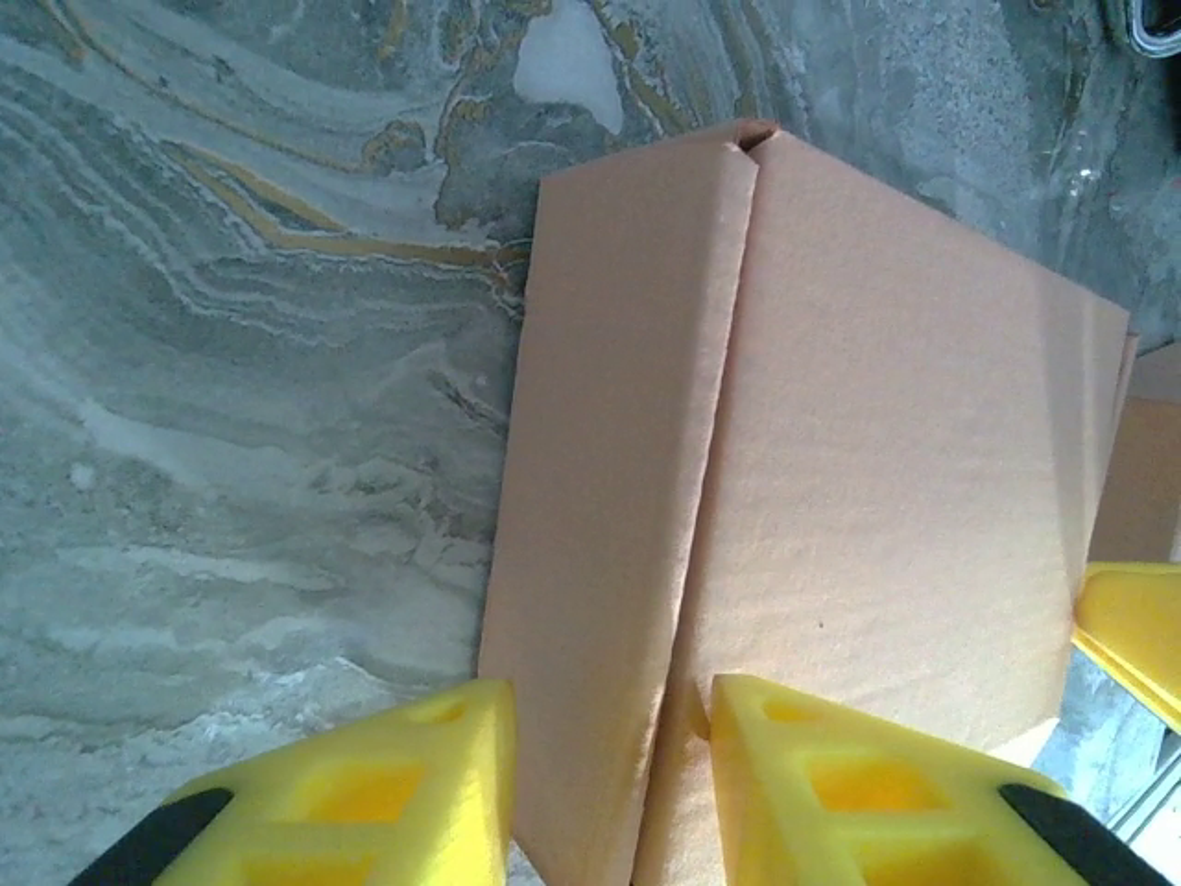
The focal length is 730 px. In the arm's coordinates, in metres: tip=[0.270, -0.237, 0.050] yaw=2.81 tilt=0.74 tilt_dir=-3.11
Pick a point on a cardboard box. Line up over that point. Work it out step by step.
Cardboard box: at (809, 432)
Spot straight below the gripper: (609, 716)
Gap right in the image ~ 0.028 m
Gap up in the image ~ 0.034 m
Image right, in the arm's axes = (cos(yaw), sin(yaw)) = (cos(2.81), sin(2.81)) = (-0.946, 0.326)
Image up, in the arm's axes = (-sin(yaw), cos(yaw)) = (-0.326, -0.946)
Move = gap right * image right + gap up * image up = 0.028 * (-0.946, 0.326) + 0.034 * (-0.326, -0.946) = (-0.038, -0.023) m
Target = tip + move = (0.270, -0.237) + (-0.038, -0.023) = (0.232, -0.260) m
Length of the move = sqrt((-0.038)**2 + (-0.023)**2) = 0.044 m
Already lined up (within 0.02 m)? 0.044 >= 0.02, so no
